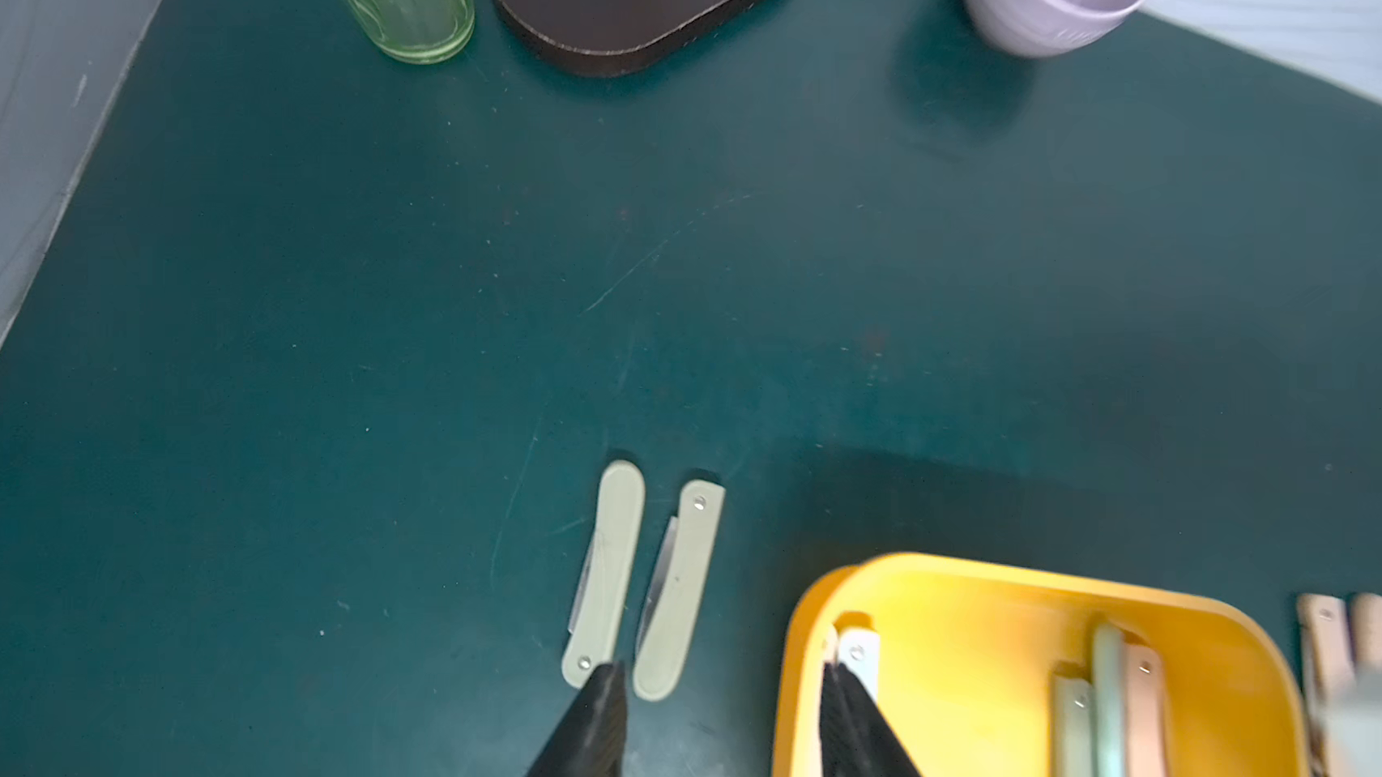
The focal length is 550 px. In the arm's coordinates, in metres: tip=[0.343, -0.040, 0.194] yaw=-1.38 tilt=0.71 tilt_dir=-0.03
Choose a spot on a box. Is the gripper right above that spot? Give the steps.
Box: at (966, 654)
Going straight down, the gripper lands at: (660, 589)
Gap right in the image ≈ 0.162 m
Gap up in the image ≈ -0.034 m
Image right, in the arm's axes = (cos(yaw), sin(yaw)) = (cos(-1.38), sin(-1.38)) = (0.190, -0.982)
Image up, in the arm's axes = (-sin(yaw), cos(yaw)) = (0.982, 0.190)
Move = gap right · image right + gap up · image up = 0.162 · (0.190, -0.982) + (-0.034) · (0.982, 0.190) = (-0.003, -0.166) m
New position = tip + move = (0.343, -0.040) + (-0.003, -0.166) = (0.340, -0.206) m
Length of the move = √((-0.003)² + (-0.166)²) = 0.166 m
Lined up (within 0.02 m)? 0.166 ≥ 0.02, so no
